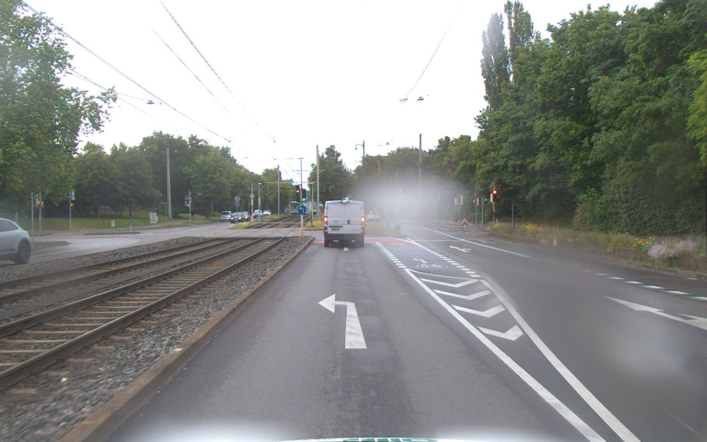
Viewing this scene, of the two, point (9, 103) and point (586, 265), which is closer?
point (586, 265)

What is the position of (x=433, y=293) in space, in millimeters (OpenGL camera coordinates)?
(1488, -1454, -11926)

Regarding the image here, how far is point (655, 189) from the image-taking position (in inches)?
1054

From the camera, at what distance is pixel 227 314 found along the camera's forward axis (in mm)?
8609

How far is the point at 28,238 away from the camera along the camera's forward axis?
848 inches

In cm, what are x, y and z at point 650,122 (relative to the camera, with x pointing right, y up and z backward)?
(1171, 364, -2392)

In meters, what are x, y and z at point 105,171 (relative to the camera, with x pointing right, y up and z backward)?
(-31.89, 5.51, -74.85)

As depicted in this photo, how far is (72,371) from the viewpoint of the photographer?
6.66 metres

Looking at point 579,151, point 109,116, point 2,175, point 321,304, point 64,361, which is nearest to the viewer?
point 64,361

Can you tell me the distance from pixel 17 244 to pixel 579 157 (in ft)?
89.2

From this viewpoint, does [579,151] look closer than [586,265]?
No

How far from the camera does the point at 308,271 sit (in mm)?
16687

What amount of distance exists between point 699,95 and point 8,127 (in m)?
37.1

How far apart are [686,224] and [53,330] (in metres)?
24.3

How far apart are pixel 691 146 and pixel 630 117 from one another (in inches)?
149

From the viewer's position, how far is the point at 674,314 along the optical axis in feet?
31.7

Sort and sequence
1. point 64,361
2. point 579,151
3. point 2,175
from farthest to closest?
point 2,175, point 579,151, point 64,361

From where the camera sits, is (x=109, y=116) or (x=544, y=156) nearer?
(x=544, y=156)

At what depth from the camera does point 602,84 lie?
26092 mm

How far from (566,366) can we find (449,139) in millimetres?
70625

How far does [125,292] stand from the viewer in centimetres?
1353

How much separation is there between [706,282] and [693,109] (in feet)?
28.4

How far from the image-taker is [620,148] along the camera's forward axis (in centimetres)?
2619
